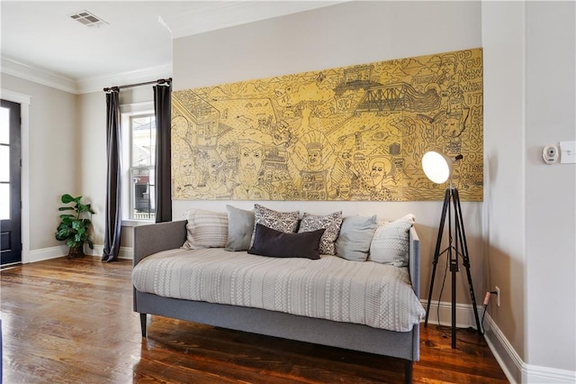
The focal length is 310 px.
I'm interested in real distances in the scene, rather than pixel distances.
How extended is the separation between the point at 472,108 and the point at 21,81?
234 inches

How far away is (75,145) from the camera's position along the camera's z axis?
540 centimetres

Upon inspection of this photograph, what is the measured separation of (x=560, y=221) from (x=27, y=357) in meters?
3.21

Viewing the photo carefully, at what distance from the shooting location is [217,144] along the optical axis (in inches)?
131

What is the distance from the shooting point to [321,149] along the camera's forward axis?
115 inches

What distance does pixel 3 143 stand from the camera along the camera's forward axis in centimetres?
444

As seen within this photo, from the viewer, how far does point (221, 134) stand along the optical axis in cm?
331

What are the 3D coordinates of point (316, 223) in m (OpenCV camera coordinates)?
(0.23, 0.26, 2.59)

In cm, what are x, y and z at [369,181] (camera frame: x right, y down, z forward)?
(72, -9, 276)

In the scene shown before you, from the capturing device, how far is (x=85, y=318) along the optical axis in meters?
2.62

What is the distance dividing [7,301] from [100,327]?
140 centimetres

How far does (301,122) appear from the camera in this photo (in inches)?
117

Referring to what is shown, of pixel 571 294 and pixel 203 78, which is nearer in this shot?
pixel 571 294

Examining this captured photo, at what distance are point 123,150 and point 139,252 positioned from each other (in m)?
3.28

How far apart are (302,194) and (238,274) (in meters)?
1.19

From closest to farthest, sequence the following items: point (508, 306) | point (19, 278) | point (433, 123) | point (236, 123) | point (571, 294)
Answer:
point (571, 294), point (508, 306), point (433, 123), point (236, 123), point (19, 278)

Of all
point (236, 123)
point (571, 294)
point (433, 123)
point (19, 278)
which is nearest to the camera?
point (571, 294)

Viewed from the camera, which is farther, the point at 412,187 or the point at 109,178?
the point at 109,178

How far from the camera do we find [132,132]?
5102mm

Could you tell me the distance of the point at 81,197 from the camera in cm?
530

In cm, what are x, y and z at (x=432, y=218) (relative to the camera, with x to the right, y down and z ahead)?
(120, 22, 259)

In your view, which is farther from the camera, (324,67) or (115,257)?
(115,257)

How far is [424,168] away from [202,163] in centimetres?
224
